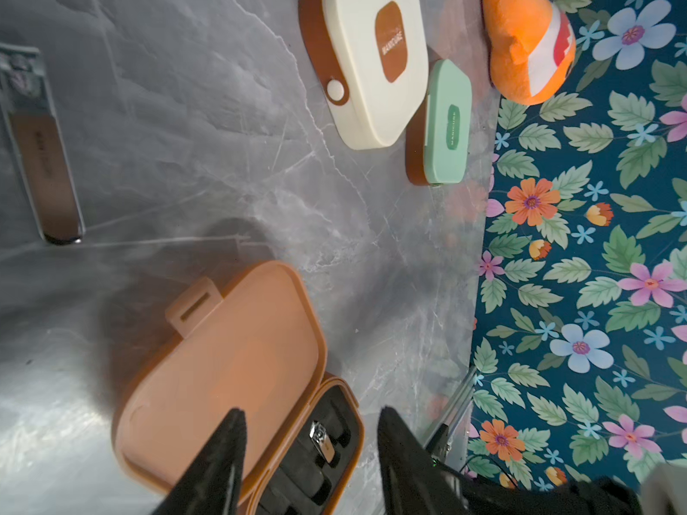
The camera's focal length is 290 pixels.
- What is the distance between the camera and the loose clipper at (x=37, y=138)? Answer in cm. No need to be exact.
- 9 centimeters
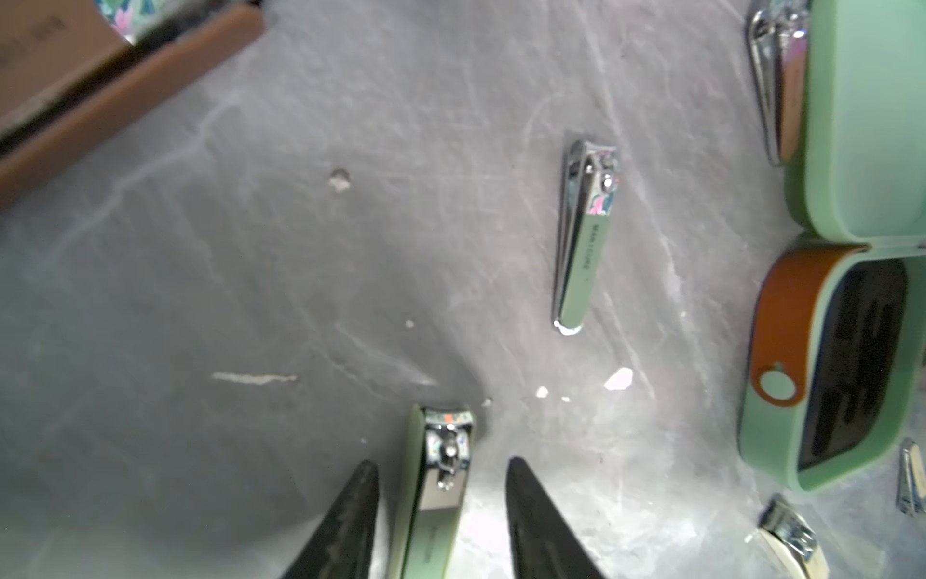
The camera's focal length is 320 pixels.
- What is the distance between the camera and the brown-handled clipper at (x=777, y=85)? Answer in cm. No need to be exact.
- 13 centimeters
